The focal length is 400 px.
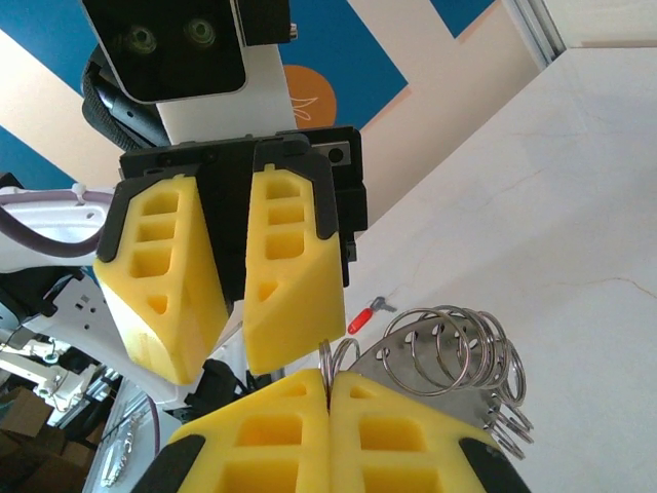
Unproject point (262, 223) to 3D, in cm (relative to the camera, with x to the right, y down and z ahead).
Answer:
(-1.8, -0.7, 11.4)

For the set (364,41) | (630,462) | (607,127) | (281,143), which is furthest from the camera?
(364,41)

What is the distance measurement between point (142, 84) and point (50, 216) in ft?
0.760

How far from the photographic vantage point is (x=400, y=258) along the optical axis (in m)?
0.634

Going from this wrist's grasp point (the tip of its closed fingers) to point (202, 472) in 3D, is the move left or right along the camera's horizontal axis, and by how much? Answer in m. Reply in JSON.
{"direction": "left", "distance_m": 0.018}

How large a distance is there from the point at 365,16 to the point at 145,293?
0.696 metres

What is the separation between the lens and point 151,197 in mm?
127

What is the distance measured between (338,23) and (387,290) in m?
0.443

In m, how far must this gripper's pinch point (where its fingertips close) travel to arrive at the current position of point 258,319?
0.024

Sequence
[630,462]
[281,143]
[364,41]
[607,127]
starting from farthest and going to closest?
1. [364,41]
2. [607,127]
3. [630,462]
4. [281,143]

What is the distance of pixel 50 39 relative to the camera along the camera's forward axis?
60.0cm

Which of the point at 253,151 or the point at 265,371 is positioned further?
the point at 253,151

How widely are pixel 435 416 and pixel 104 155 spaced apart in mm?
755

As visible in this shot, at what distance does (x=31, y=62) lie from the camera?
1.991 feet

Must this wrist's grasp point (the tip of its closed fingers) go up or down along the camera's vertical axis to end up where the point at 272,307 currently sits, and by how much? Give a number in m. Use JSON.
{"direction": "up", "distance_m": 0.019}

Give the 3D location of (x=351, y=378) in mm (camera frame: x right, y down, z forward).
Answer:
(5, 28, 85)

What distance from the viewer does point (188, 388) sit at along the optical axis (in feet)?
1.665

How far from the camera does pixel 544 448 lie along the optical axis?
32.8 centimetres

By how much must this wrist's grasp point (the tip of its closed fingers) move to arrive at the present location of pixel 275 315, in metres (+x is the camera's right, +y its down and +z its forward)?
(-0.013, -0.017, 0.002)

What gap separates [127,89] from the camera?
0.135 meters

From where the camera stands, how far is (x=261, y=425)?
7.2cm

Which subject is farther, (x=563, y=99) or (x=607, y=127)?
(x=563, y=99)

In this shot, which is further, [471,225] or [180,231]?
[471,225]

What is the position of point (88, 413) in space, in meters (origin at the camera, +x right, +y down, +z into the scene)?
(-0.771, 0.541, 1.296)

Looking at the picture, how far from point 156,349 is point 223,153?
7.7 cm

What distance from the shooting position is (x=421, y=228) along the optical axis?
647mm

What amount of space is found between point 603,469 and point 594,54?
60.6 centimetres
